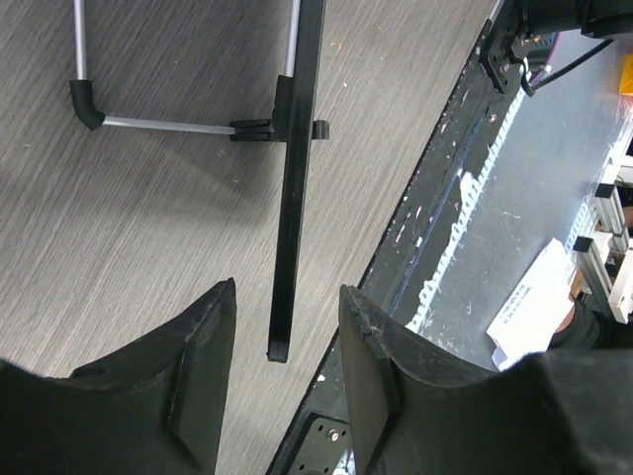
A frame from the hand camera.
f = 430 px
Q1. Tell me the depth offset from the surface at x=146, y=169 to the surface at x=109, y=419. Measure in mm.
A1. -208 mm.

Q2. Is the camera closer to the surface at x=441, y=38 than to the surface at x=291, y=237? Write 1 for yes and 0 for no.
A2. 0

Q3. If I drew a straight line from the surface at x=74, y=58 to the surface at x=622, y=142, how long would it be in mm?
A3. 991 mm.

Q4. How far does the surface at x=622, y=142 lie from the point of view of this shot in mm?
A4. 877 mm.

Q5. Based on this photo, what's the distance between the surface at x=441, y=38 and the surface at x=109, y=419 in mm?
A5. 459 mm.

